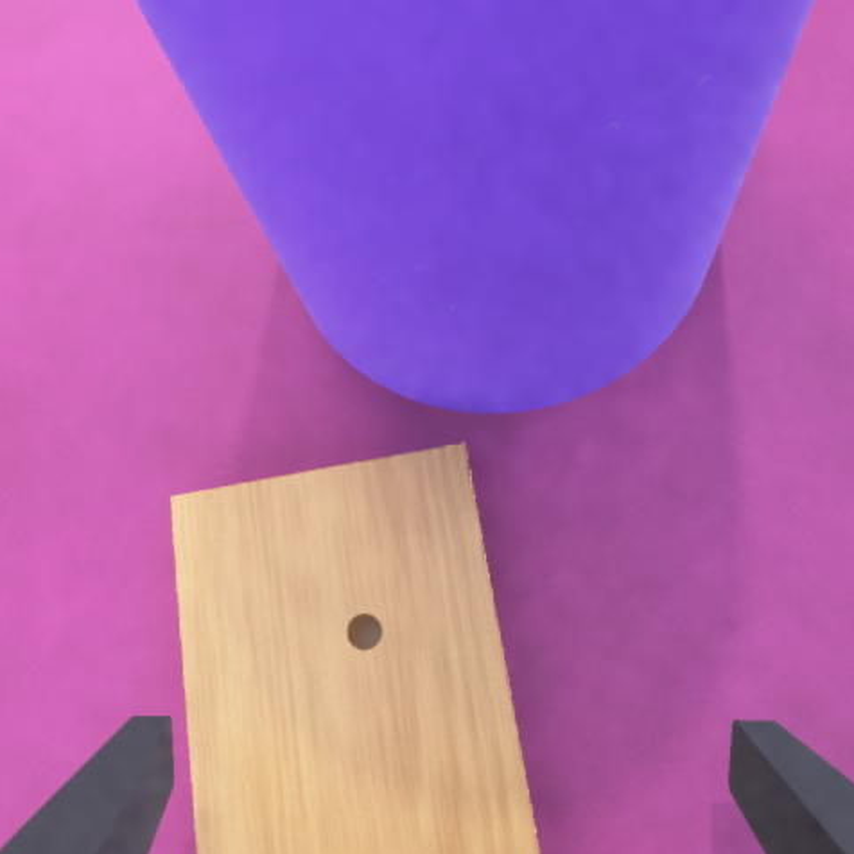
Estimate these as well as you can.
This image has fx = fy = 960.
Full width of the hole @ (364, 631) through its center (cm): 0.7
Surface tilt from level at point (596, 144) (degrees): 89
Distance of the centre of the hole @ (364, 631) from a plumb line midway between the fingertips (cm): 2.9
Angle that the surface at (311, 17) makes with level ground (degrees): 90
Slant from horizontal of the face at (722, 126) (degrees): 89
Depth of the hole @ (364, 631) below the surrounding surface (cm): 0.8
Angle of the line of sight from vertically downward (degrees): 19
